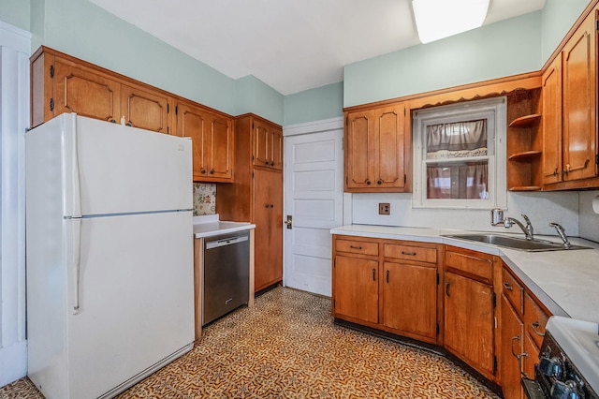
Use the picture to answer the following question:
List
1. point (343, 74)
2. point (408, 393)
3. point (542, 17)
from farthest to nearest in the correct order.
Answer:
point (343, 74) → point (542, 17) → point (408, 393)

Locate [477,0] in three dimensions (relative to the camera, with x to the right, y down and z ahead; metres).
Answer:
(1.24, -1.39, 1.81)

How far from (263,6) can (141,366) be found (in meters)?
2.82

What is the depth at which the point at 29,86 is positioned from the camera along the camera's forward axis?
6.17 feet

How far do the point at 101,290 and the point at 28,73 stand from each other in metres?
1.68

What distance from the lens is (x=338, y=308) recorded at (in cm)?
255

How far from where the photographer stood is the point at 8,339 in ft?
5.99

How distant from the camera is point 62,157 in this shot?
1437 millimetres

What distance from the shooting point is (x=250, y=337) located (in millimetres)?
2359

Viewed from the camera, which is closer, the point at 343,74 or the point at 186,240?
the point at 186,240

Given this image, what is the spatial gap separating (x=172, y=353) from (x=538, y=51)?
148 inches

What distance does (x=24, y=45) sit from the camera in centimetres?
187

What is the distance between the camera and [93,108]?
6.46ft

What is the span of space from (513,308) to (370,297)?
1128mm

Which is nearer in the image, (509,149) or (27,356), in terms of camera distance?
(27,356)

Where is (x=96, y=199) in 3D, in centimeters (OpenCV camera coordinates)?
(-121, 0, 155)

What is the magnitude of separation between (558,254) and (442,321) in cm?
94

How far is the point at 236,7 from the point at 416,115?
78.0 inches

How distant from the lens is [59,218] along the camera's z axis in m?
1.48

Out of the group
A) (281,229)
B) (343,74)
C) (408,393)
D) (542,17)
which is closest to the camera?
(408,393)

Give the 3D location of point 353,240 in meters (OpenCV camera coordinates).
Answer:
(0.51, 0.39, 2.46)

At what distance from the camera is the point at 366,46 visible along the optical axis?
260cm

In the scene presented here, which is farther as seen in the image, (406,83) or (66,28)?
(406,83)
